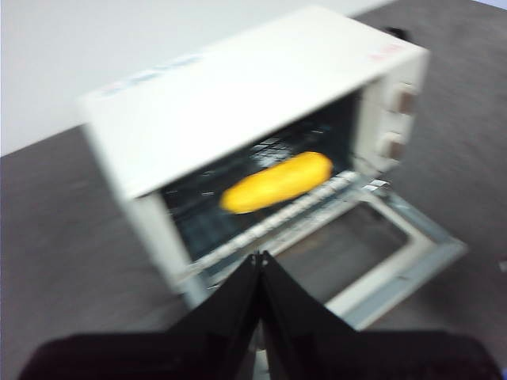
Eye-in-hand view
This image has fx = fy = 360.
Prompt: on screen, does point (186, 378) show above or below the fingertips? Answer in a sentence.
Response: In the photo, point (186, 378) is below the fingertips.

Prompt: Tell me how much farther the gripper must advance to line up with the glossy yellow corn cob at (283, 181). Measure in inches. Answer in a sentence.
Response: The along-axis distance from the fingertips to the glossy yellow corn cob at (283, 181) works out to 11.5 inches.

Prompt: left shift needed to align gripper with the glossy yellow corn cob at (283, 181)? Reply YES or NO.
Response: NO.

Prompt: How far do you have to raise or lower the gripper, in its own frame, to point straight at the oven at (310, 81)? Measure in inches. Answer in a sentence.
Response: The up/down move of the end effector in its own frame that lines it up with the oven at (310, 81) is 1.8 inches up.

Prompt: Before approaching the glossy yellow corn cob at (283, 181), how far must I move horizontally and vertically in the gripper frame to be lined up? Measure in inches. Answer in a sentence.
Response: In the end effector's frame, pointing the fingers straight at the glossy yellow corn cob at (283, 181) calls for a shift of 1.1 inches right and 2.6 inches down.

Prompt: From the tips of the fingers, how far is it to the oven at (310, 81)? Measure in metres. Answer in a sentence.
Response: The gap between the jaw tips and the oven at (310, 81) is about 0.312 metres.

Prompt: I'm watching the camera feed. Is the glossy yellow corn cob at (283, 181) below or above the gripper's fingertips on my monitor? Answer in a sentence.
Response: In the 2D image, the glossy yellow corn cob at (283, 181) is above the gripper's fingertips.

